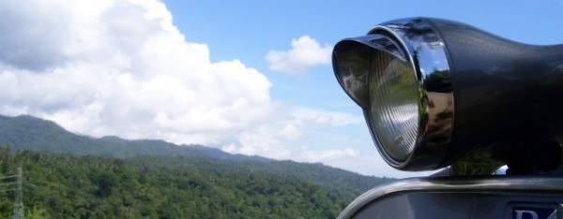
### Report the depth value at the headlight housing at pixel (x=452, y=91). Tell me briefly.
I'd estimate 1.30 m.

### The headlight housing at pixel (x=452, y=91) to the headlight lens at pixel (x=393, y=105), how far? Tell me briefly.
~0.16 m

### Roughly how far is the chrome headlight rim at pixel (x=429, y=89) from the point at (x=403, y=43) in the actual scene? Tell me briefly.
approx 0.07 m

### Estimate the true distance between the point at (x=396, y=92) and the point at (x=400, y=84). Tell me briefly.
They're about 0.02 m apart.

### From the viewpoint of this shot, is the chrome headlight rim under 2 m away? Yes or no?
yes

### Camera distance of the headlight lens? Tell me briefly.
Roughly 1.46 m from the viewpoint.

